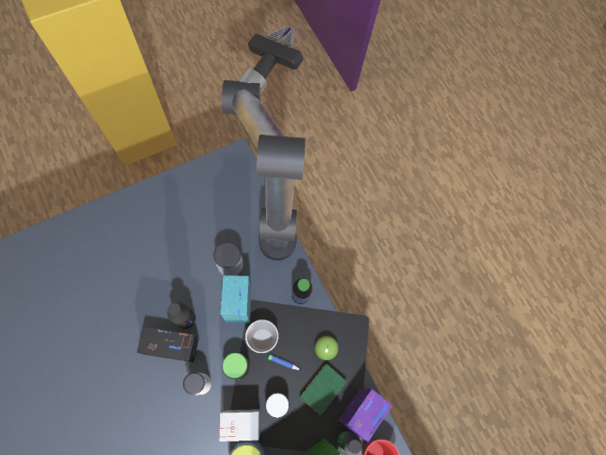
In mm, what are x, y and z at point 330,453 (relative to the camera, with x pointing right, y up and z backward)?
(59, -483, -1022)

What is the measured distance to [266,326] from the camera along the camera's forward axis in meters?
1.301

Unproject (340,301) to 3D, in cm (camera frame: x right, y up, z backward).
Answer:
(17.1, -33.6, -218.5)

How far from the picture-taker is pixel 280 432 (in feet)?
4.112

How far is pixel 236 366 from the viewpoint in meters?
1.206

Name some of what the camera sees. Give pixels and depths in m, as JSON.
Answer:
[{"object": "box", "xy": [168, 344], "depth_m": 1.235}, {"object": "sponge", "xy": [323, 389], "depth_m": 1.264}, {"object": "can", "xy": [228, 258], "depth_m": 1.282}]

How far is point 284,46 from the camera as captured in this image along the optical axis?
1242 millimetres

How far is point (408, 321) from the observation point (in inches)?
85.54

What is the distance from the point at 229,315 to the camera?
120.1cm

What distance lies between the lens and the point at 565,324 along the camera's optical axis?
2212 millimetres

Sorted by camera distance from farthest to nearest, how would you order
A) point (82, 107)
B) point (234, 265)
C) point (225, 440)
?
point (82, 107), point (234, 265), point (225, 440)

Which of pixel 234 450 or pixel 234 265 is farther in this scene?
pixel 234 265

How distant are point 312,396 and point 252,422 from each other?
7.74 inches

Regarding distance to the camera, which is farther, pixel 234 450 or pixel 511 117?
pixel 511 117

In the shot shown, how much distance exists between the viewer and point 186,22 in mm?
2628

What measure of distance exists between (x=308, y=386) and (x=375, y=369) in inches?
35.80

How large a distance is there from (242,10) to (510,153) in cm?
166.0

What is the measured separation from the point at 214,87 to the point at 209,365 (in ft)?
5.423
